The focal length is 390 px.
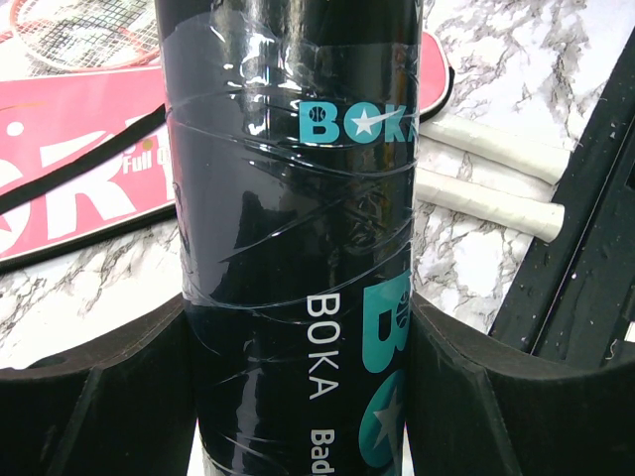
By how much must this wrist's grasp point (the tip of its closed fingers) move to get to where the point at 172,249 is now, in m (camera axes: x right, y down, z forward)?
(-0.126, -0.013, 0.198)

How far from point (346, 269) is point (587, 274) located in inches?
11.83

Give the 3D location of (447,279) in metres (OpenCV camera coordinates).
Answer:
(0.103, 0.029, 0.312)

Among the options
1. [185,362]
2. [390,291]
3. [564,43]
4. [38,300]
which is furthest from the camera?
[564,43]

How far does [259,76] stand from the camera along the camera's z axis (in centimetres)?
7.3

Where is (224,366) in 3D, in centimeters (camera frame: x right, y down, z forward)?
(-2.3, 3.0, 9.3)

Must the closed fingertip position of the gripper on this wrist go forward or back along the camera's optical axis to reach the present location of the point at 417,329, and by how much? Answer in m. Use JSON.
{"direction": "back", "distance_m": 0.040}

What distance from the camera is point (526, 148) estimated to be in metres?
0.323

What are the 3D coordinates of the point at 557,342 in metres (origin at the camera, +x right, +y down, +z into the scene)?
(0.177, 0.075, 0.288)

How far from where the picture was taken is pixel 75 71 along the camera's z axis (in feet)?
1.411

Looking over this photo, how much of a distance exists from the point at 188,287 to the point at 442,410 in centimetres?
6.9

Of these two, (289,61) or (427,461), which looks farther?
(427,461)

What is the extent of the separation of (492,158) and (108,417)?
0.343m

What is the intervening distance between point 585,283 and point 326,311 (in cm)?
29.9

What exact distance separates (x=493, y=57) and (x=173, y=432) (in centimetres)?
43.0

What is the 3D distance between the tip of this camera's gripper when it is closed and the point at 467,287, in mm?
202

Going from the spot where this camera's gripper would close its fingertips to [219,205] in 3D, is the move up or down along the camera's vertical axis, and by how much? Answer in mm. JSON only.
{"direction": "up", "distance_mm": 27}

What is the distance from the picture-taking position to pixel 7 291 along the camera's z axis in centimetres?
34.9

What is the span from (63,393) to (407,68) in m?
0.088

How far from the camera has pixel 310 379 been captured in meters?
0.090

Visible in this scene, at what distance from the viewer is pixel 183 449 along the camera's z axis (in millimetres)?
115

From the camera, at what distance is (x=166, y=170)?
361 millimetres

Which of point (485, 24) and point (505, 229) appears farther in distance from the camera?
point (485, 24)

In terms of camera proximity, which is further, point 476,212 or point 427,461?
point 476,212

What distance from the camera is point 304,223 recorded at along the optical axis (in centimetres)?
8.1

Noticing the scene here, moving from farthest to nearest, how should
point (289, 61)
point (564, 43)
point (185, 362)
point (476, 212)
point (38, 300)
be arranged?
point (564, 43), point (38, 300), point (476, 212), point (185, 362), point (289, 61)

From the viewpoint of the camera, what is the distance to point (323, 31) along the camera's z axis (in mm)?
72
